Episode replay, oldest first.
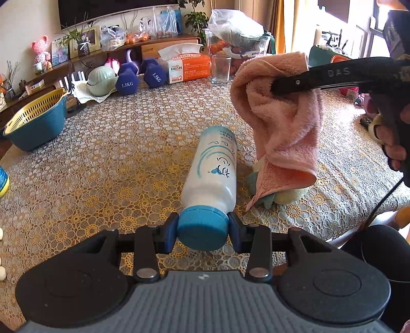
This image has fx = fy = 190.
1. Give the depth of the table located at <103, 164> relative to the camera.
10.8 inches
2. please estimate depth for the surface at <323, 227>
7.9 inches
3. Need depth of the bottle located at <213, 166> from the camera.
6.1 inches
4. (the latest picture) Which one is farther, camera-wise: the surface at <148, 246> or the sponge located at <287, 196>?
the sponge located at <287, 196>
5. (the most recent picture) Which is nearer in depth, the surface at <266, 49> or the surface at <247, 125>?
the surface at <247, 125>
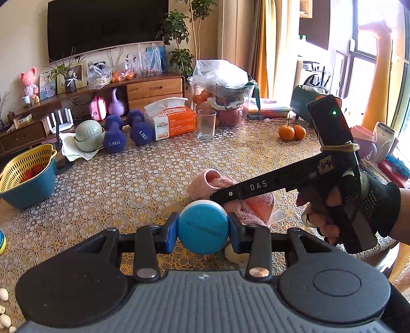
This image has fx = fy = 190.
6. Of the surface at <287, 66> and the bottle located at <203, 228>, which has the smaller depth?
the bottle located at <203, 228>
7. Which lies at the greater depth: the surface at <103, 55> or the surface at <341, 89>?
the surface at <341, 89>
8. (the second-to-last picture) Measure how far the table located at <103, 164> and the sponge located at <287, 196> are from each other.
10.5 inches
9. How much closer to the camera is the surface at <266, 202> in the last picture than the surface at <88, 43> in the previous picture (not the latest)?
39.1 inches
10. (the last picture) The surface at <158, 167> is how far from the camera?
16.9 inches
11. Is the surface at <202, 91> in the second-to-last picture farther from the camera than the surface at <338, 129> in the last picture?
yep
